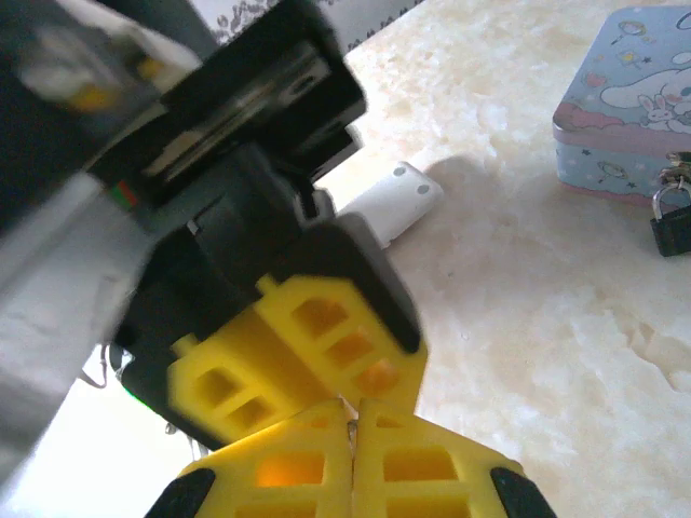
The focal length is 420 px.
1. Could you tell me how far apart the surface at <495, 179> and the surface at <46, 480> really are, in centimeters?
Around 55.1 centimeters, point to point.
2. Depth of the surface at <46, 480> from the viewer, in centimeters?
44.1 centimeters, roughly.
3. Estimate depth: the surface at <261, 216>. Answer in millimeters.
The camera is 87 millimeters from the surface at <261, 216>.
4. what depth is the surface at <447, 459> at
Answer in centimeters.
Its depth is about 6.8 centimeters.
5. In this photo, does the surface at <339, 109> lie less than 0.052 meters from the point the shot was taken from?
No
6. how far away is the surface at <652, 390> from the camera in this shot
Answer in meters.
Its depth is about 0.268 meters.
